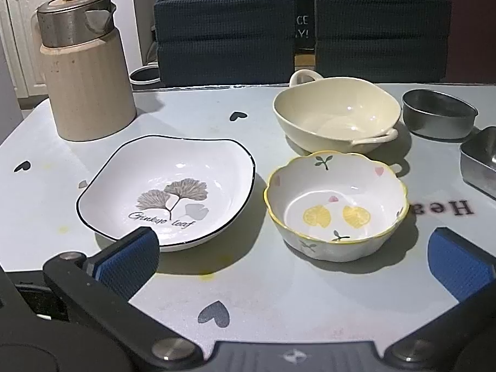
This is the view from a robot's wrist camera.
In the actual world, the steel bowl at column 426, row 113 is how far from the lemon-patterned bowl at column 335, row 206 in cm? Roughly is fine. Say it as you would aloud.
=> twenty-one centimetres
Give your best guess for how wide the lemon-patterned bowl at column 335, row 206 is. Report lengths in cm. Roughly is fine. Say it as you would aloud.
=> fourteen centimetres
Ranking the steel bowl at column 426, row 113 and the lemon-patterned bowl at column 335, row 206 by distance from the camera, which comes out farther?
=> the steel bowl
